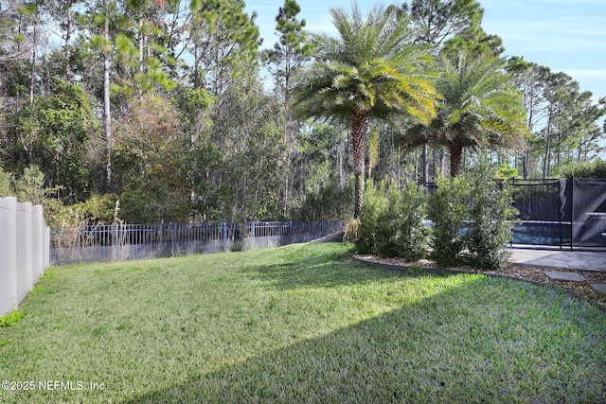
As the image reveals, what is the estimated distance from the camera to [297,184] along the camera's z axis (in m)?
22.2

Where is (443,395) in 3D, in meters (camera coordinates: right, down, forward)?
(1.05, 1.45, 2.50)

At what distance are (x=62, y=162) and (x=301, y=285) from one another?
1461 centimetres

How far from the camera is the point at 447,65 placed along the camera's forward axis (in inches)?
528

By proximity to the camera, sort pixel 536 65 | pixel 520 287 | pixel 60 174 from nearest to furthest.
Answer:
1. pixel 520 287
2. pixel 60 174
3. pixel 536 65

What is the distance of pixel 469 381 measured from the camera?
2.65 meters

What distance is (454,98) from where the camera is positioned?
44.1 feet

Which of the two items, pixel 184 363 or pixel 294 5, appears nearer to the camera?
pixel 184 363

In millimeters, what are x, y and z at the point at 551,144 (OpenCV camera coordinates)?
(25136, -5841, 33656)

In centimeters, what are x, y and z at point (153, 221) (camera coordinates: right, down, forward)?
(-541, 72, 1208)

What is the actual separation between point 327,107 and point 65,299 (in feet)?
27.8

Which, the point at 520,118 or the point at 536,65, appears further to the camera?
the point at 536,65

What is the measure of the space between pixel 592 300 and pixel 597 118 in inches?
1643

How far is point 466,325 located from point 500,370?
36.6 inches

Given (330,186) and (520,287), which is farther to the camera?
(330,186)

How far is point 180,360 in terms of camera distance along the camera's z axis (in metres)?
3.20

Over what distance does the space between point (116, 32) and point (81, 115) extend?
179 inches

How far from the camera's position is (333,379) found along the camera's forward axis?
275 cm

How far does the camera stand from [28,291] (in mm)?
6031

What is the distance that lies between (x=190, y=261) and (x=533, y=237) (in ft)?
30.8

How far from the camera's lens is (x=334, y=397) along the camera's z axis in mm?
2496

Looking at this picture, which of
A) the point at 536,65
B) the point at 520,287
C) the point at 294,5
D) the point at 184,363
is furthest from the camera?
the point at 536,65

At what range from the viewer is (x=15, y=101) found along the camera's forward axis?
16.5m
